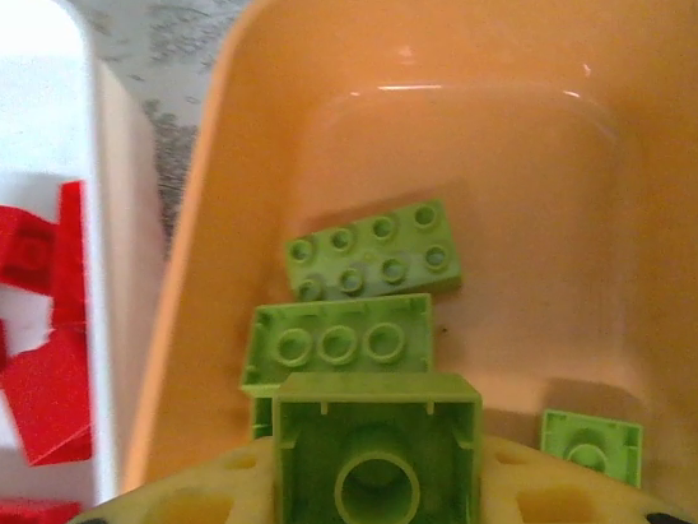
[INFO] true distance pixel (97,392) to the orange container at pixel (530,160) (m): 0.177
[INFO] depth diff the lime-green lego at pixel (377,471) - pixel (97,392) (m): -0.066
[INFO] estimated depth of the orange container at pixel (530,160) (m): 0.203
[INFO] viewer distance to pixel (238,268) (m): 0.179
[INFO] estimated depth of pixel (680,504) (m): 0.140
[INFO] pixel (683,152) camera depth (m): 0.157
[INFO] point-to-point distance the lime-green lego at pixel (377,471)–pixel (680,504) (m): 0.119
